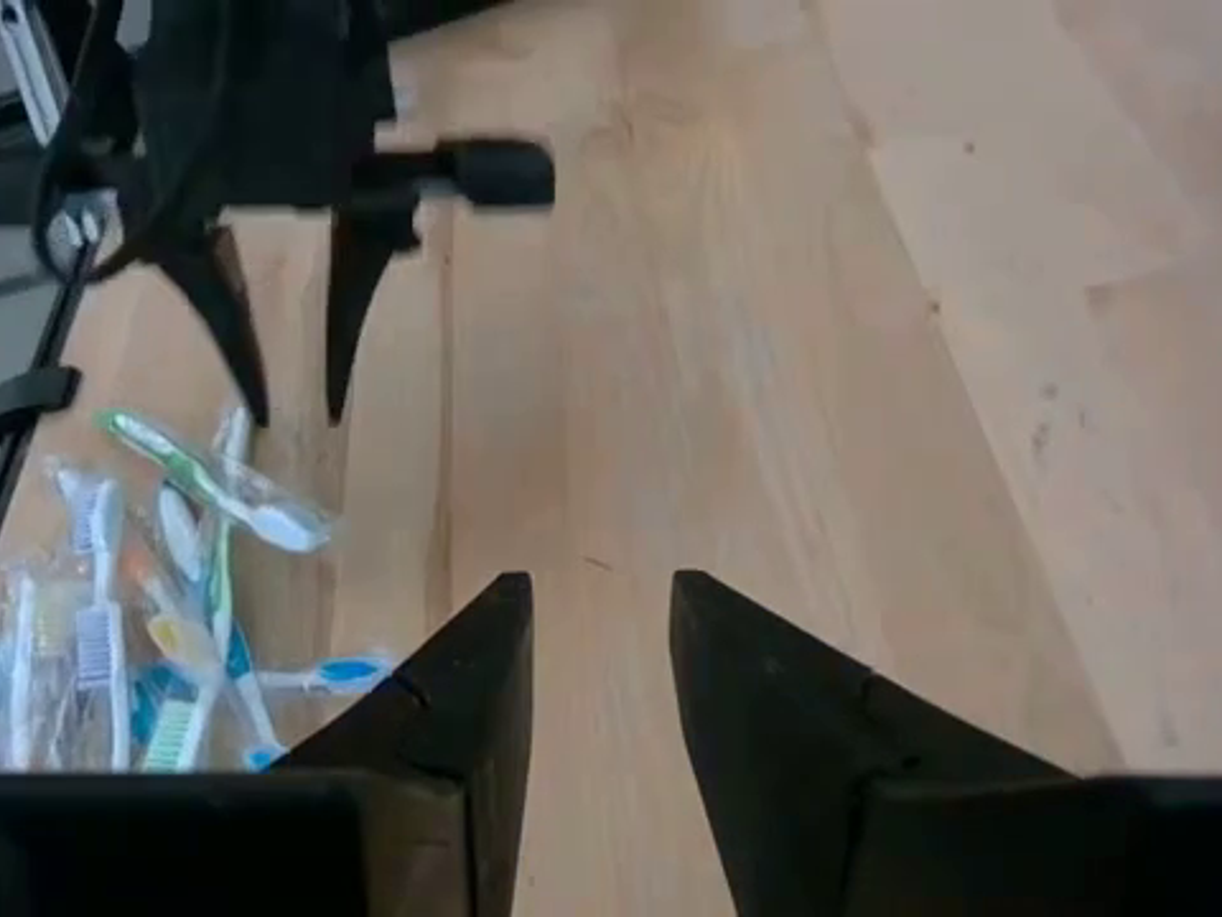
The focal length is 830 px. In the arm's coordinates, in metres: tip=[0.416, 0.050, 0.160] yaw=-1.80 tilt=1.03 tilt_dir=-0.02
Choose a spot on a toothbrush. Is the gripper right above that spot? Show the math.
Toothbrush: pixel (291, 526)
Where the gripper would land: (743, 844)
Offset right in the image: about -0.159 m
Offset up in the image: about 0.129 m
Image right, in the arm's axes = (cos(yaw), sin(yaw)) = (cos(-1.80), sin(-1.80)) = (-0.227, -0.974)
Image up, in the arm's axes = (-sin(yaw), cos(yaw)) = (0.974, -0.227)
Move = offset right * image right + offset up * image up = -0.159 * (-0.227, -0.974) + 0.129 * (0.974, -0.227) = (0.162, 0.126) m
New position = tip + move = (0.416, 0.050) + (0.162, 0.126) = (0.578, 0.176) m
Length of the move = sqrt(0.162^2 + 0.126^2) = 0.205 m
Lined up (within 0.02 m)? 0.205 >= 0.02, so no
